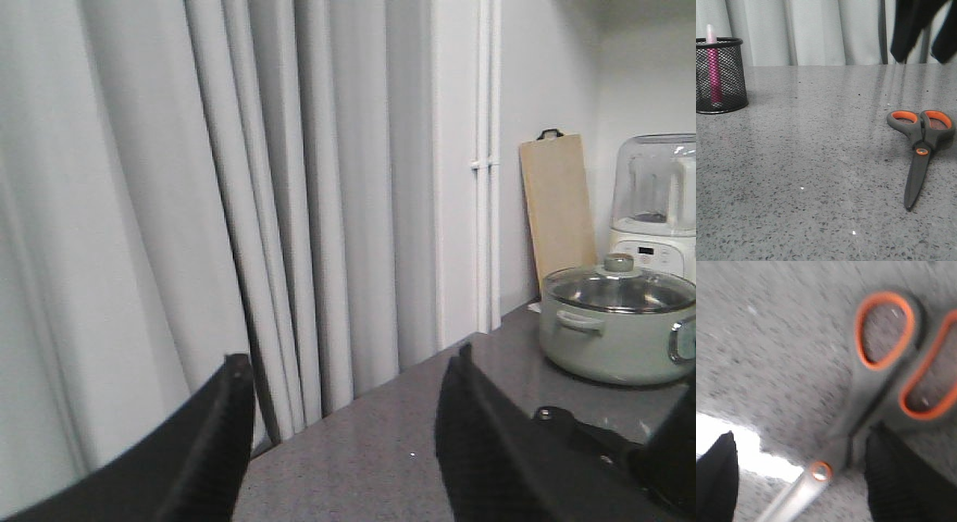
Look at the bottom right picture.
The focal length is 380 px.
**Question:** my fingertips and the orange pivot @ (x=820, y=471): how far apart? Give it in millimeters. Format: JSON
**Answer:** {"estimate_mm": 97}

